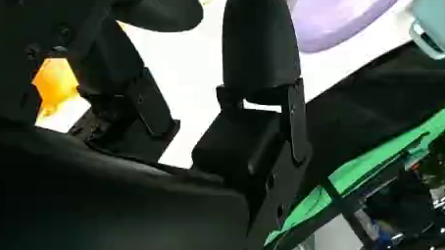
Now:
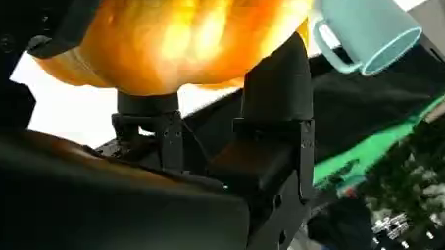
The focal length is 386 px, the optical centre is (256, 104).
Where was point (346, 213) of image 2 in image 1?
[408, 190]
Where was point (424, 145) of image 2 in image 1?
out of view
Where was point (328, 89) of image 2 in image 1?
[398, 72]
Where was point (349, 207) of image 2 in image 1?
[410, 184]
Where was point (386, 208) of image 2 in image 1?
out of view
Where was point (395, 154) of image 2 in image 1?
out of view
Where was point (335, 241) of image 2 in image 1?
[397, 219]
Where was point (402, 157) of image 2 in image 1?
out of view
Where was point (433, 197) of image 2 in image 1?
out of view
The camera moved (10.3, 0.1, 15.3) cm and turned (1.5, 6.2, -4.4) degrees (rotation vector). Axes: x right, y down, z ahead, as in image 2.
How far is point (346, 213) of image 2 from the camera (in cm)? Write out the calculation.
Same point in image 1: (408, 190)
Lens distortion: small
Without the rotation = (408, 190) rotated by (-1.5, -6.2, 4.4) degrees = (355, 207)
Parallax in x = 355 - 346 = 9 px, too small to triangulate
Estimated depth ≈ 332.7 cm
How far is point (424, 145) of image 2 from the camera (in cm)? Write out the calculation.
Same point in image 1: out of view, so can't triangulate
Estimated depth ≈ 405.0 cm
